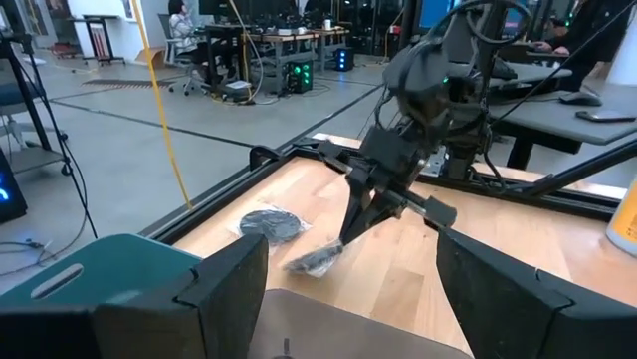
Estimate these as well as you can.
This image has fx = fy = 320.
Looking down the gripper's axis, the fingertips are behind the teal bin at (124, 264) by 21.7 cm.
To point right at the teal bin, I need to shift 23.7 cm left and 15.9 cm down.
